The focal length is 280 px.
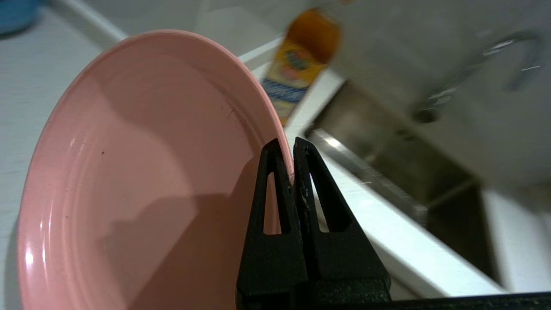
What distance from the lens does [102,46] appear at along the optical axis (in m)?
0.454

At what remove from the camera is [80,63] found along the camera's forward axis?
1.400ft
